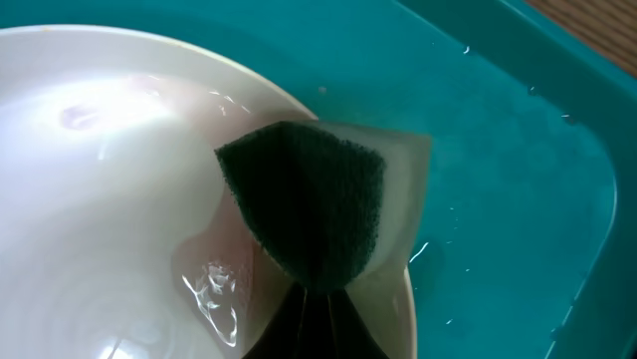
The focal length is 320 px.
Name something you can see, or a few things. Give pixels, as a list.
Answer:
- sponge [310,199]

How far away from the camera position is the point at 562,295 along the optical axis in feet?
0.427

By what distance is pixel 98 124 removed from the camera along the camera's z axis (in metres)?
0.104

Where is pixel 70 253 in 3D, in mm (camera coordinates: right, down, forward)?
(-80, 25, 104)

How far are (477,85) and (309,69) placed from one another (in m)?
0.066

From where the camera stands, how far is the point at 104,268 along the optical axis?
0.106m

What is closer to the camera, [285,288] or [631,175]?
[285,288]

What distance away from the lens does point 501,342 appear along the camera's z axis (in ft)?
0.418

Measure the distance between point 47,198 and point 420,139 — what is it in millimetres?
129

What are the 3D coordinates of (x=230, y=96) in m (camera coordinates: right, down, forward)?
(-0.028, -0.027, 0.106)

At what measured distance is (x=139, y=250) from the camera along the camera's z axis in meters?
0.107

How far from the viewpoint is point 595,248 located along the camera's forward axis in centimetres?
13.2

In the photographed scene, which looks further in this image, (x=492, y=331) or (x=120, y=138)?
(x=492, y=331)

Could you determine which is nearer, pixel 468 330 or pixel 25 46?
pixel 25 46

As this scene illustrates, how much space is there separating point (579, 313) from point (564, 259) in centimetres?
2.2

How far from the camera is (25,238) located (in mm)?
102

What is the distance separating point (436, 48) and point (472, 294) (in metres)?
0.097

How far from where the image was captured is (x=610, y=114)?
124mm
